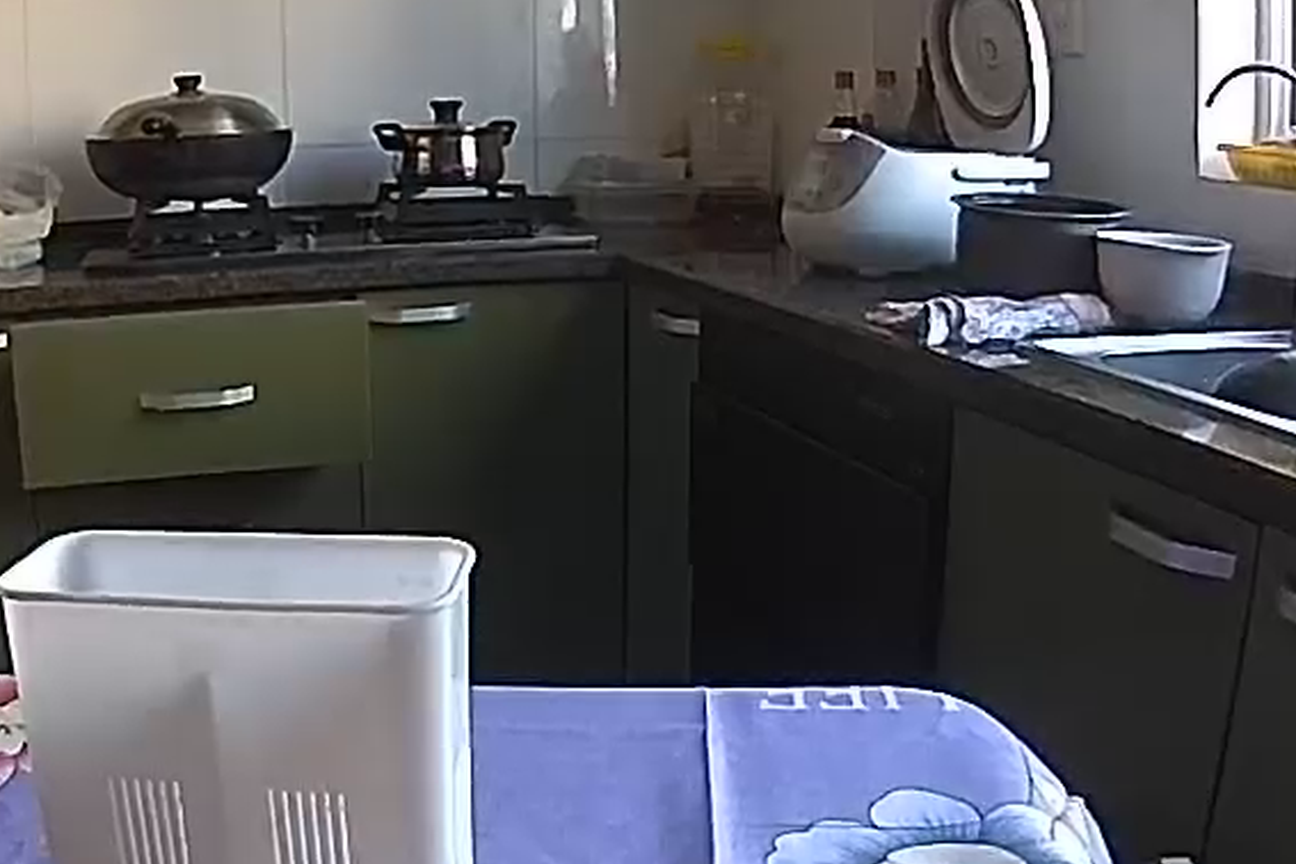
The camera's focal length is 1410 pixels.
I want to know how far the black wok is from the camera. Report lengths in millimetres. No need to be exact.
Approximately 1984 millimetres.
